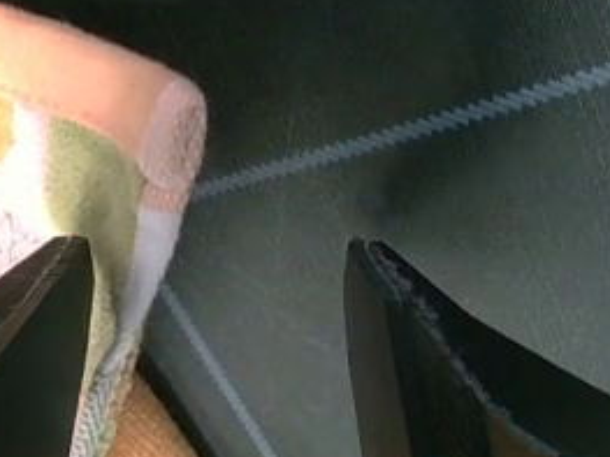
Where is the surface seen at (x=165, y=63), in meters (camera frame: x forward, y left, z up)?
(0.148, 0.023, 0.027)

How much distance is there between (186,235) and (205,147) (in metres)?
0.02

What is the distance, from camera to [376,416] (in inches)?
4.98

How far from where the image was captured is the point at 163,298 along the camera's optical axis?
0.18 metres

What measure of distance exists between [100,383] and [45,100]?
0.05 meters

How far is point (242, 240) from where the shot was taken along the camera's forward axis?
0.17 m

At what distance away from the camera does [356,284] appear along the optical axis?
0.487 ft

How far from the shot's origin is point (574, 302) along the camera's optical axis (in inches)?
6.12

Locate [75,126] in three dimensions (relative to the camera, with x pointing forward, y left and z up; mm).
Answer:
(153, 40, 18)

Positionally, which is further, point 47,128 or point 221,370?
point 221,370

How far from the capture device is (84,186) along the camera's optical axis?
0.16 m

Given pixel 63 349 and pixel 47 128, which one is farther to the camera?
pixel 47 128

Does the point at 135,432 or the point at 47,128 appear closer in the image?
the point at 47,128

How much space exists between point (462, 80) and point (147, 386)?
0.319ft

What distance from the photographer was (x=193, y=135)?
0.481 feet

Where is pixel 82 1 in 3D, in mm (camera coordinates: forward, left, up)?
(145, 37, 38)

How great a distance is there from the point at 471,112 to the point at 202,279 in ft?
0.21

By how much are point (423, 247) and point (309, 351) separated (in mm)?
35

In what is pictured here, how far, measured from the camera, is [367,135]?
0.15 meters

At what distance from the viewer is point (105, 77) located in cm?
14.4

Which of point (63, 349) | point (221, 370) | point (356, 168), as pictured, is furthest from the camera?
point (221, 370)

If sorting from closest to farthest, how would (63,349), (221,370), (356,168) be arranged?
(63,349) → (356,168) → (221,370)

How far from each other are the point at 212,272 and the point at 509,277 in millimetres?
54
